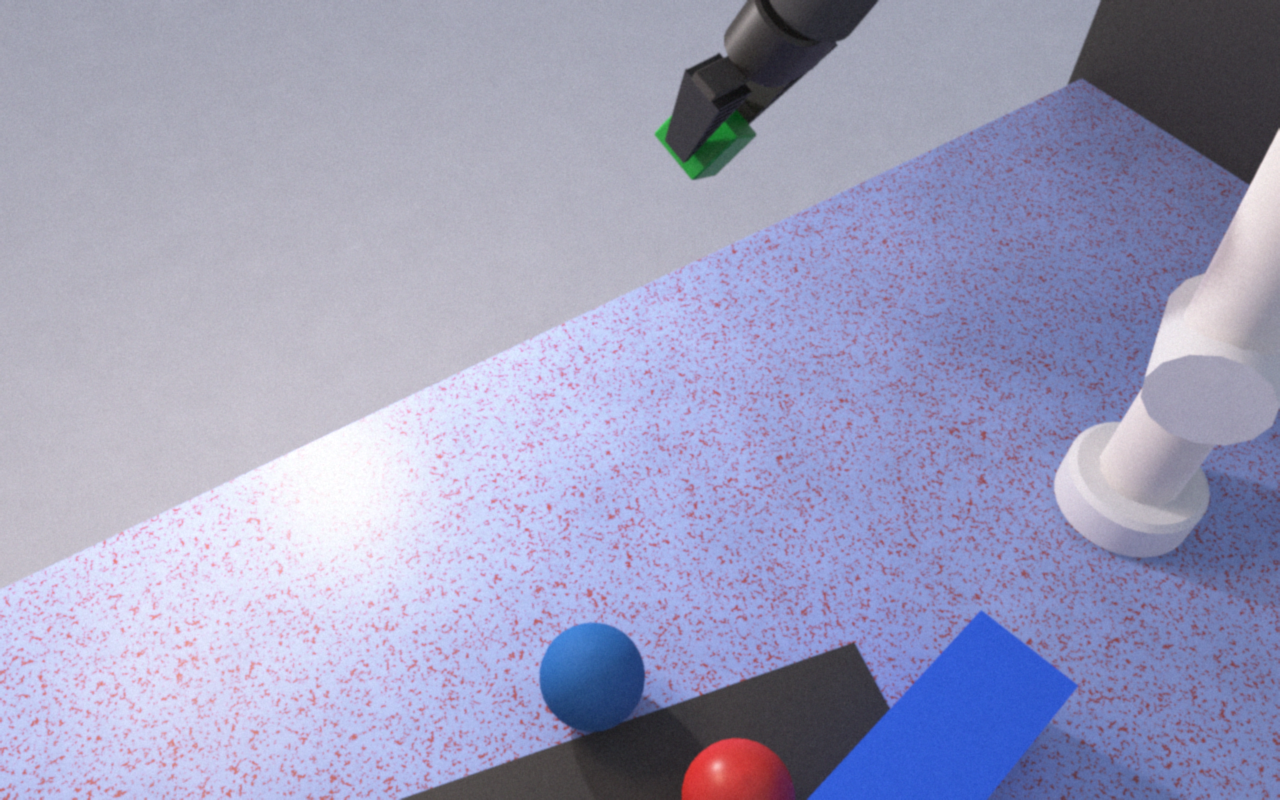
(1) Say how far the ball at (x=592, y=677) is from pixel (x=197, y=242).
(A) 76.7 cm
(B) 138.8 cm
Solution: B
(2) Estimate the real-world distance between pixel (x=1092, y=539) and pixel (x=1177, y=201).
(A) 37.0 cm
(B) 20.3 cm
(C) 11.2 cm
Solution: A
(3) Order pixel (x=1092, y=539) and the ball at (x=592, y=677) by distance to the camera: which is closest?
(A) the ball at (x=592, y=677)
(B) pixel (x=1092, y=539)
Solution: A
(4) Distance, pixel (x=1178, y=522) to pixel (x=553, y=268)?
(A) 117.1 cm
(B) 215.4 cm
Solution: A
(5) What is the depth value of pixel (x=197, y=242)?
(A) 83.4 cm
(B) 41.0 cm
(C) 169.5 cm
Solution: C
